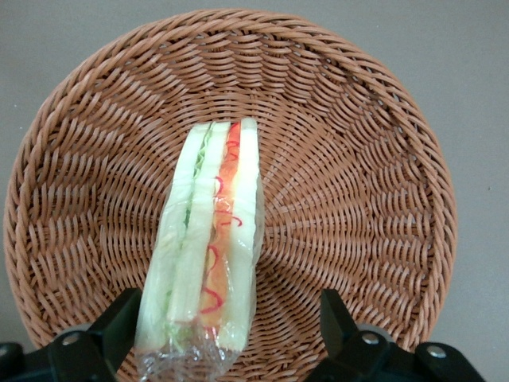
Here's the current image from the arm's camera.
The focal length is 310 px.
Input: Is the basket at pixel (382, 198) on the gripper's right or left side?
Output: right
Input: How far does the sandwich at pixel (213, 239) sit to either side of the jaws? [centimetres]
Output: 0.9 cm to the left
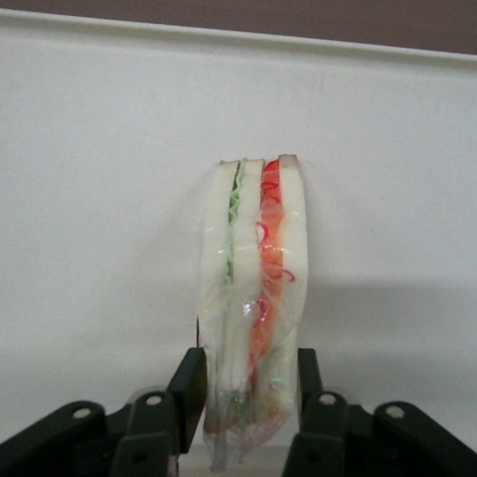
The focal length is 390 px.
Input: Is the bare tray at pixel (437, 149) on the gripper's right or left side?
Output: right
Input: How far does the plastic-wrapped sandwich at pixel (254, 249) sit to either side of the jaws? [centimetres]
Output: 0.1 cm to the right
